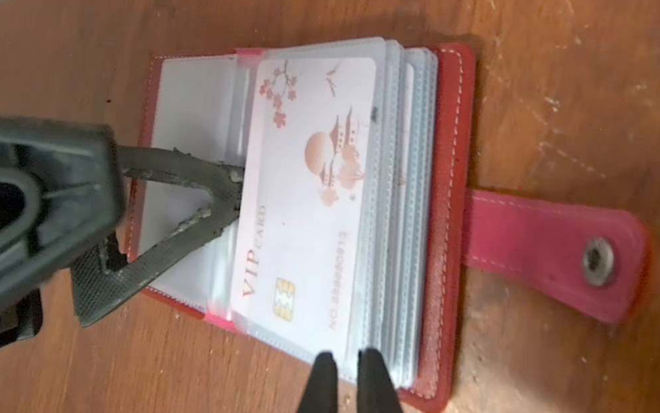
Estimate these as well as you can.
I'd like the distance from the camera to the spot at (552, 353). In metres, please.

0.128 m

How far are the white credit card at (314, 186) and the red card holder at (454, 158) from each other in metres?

0.045 m

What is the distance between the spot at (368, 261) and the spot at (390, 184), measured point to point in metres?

0.022 m

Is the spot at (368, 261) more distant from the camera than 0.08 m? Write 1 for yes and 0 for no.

1

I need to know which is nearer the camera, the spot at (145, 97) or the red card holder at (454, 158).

the red card holder at (454, 158)

